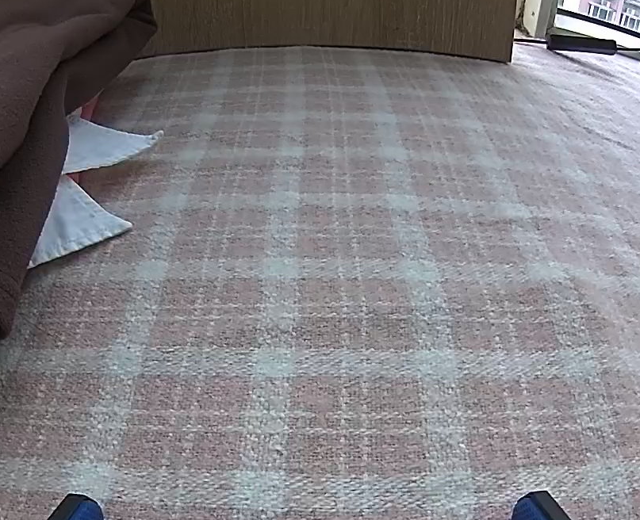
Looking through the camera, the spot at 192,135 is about 25.2 cm away.
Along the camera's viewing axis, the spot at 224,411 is 13.1 cm out.
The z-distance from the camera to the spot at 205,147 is 24.1 cm.
